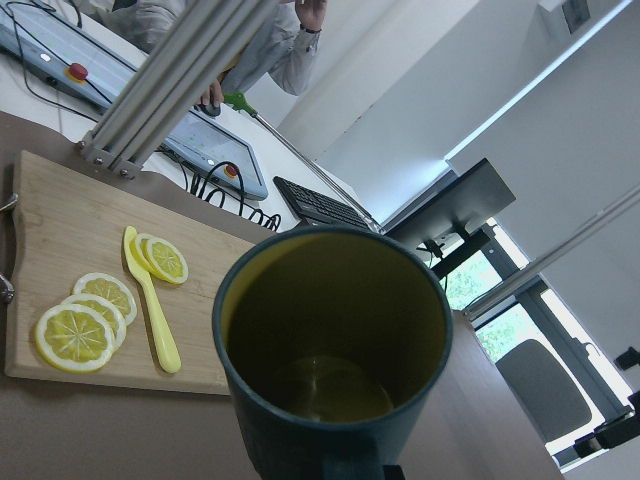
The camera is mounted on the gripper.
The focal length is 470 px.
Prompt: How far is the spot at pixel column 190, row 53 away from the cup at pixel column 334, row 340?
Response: Around 39.3 cm.

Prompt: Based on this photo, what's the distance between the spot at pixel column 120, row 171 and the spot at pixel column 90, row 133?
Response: 5.3 cm or so.

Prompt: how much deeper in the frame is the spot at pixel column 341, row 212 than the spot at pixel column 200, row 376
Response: Around 101.9 cm, I think.

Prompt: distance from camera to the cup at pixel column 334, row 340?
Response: I'd estimate 21.8 cm.

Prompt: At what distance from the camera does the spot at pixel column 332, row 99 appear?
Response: Approximately 249.6 cm.

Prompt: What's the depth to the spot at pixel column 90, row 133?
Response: I'd estimate 53.7 cm.

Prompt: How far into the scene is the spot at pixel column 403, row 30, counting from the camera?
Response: I'd say 233.9 cm.

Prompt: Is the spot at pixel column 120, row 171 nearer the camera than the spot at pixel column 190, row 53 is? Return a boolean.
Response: False

